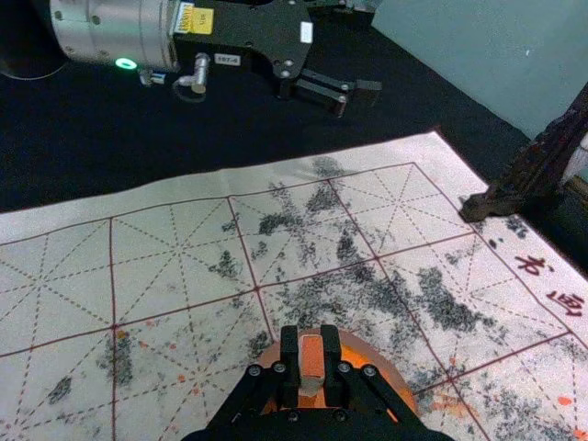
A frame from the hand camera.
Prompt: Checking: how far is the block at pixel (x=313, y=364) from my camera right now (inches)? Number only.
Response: 5.5

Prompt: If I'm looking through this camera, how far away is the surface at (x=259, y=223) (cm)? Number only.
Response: 30.7

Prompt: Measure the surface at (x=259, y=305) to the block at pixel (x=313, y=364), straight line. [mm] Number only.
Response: 119

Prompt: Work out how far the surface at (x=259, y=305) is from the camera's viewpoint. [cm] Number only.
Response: 25.5

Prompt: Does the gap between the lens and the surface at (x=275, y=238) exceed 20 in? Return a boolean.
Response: false

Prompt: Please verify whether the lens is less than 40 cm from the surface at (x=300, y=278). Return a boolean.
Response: true

